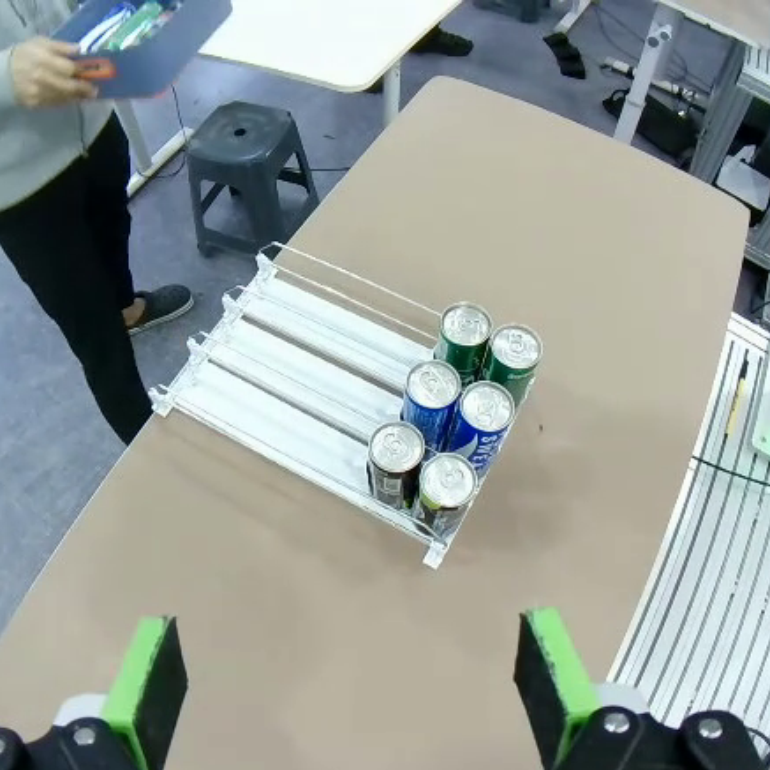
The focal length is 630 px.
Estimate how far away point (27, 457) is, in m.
1.69
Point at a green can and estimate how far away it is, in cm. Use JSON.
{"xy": [515, 353], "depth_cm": 59.6}
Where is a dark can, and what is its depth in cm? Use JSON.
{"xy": [397, 441], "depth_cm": 58.2}
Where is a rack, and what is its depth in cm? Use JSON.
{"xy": [300, 370], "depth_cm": 74.9}
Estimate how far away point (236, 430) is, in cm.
71.9
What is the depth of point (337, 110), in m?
2.27
